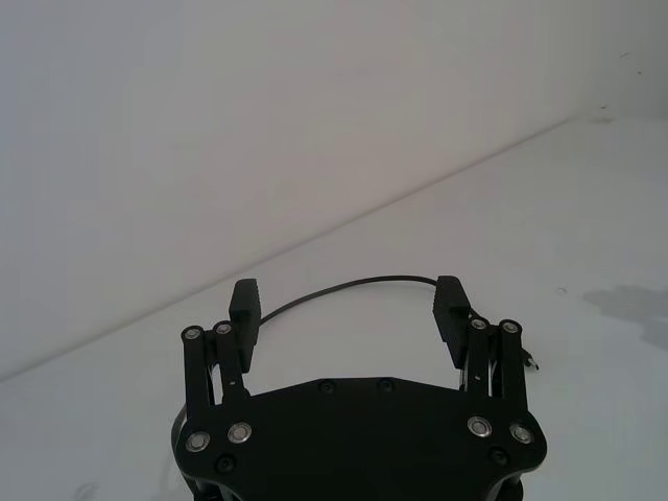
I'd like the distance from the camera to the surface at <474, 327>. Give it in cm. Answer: 14.8 cm
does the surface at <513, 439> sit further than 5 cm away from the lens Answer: Yep
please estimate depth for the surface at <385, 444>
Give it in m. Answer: 0.100 m
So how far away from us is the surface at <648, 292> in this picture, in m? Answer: 0.310 m
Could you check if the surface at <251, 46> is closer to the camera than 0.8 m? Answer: Yep
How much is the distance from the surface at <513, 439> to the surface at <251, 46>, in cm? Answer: 41.9 cm
